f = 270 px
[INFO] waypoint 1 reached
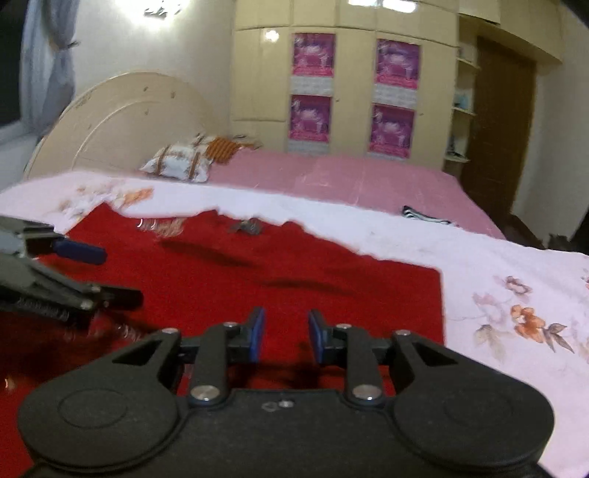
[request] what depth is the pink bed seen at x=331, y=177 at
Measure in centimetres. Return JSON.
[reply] {"answer_cm": 129.1}
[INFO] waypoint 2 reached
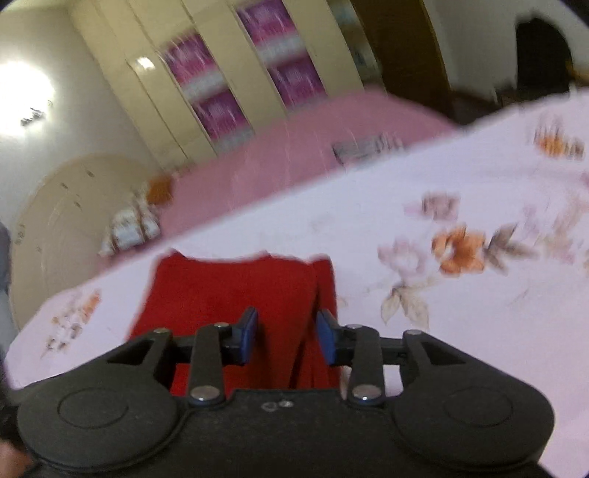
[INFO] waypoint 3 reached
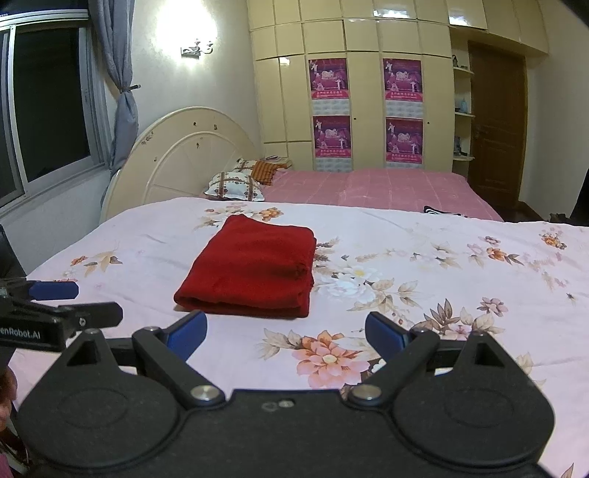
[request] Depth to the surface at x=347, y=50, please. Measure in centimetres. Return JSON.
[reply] {"answer_cm": 210.6}
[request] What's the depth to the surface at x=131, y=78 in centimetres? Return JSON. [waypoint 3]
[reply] {"answer_cm": 107.1}
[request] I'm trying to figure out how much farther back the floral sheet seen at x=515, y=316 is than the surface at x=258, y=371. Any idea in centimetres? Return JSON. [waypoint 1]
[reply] {"answer_cm": 6.4}
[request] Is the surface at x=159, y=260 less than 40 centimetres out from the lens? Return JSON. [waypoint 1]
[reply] {"answer": true}
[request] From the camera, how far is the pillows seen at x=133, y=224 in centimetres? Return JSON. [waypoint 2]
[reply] {"answer_cm": 129.9}
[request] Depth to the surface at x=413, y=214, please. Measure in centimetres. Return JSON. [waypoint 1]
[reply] {"answer_cm": 96.3}
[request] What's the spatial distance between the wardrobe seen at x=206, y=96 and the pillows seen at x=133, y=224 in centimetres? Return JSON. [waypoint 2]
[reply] {"answer_cm": 146.2}
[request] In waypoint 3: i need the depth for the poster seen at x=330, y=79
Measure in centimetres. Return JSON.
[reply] {"answer_cm": 232.2}
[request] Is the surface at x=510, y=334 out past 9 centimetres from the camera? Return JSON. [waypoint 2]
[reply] {"answer": true}
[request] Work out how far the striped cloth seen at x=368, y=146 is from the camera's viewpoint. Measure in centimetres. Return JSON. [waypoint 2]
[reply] {"answer_cm": 89.0}
